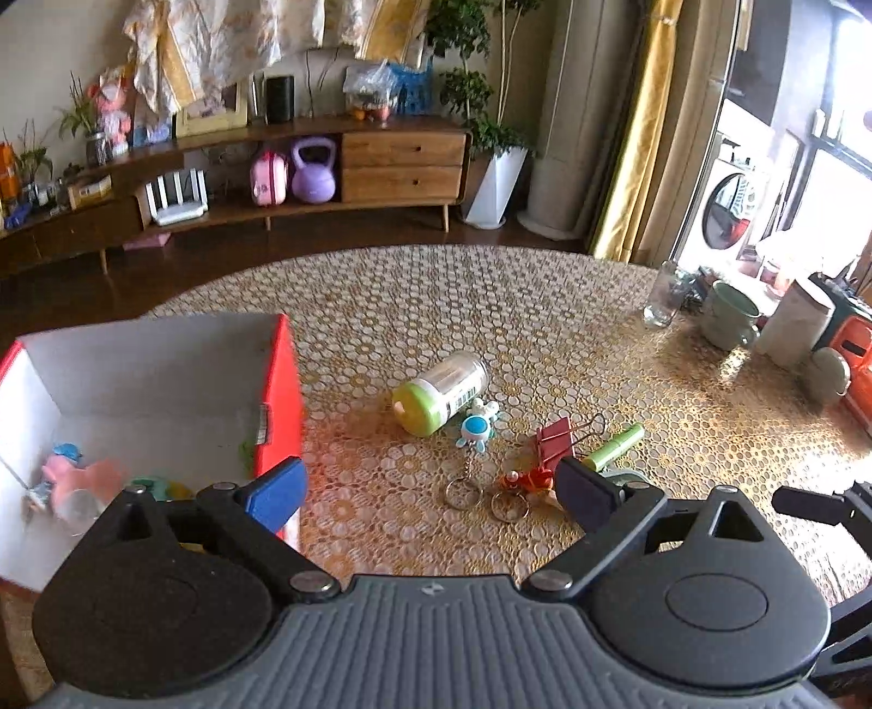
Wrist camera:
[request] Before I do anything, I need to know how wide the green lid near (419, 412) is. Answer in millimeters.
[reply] Approximately 45mm
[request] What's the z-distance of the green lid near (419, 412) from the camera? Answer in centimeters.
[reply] Approximately 32cm
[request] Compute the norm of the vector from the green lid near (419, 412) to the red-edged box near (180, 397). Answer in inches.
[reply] Approximately 8in
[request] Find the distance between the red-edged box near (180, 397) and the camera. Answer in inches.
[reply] Approximately 12in
